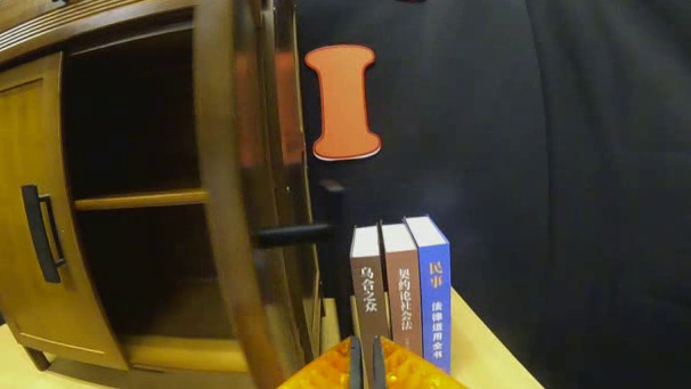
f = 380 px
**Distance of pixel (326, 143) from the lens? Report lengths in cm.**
Pixel (326, 143) sits 90.5 centimetres from the camera.

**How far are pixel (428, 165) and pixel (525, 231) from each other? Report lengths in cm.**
As the crow flies, pixel (428, 165) to pixel (525, 231) is 35.1 centimetres.

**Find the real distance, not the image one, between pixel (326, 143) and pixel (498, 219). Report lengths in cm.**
The segment joining pixel (326, 143) and pixel (498, 219) has a length of 51.6 centimetres.

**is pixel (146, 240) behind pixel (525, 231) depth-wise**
no

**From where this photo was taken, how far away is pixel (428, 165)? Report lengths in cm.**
The depth of pixel (428, 165) is 92.0 centimetres.

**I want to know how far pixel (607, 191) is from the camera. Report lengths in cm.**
By my estimate, pixel (607, 191) is 72.4 centimetres from the camera.

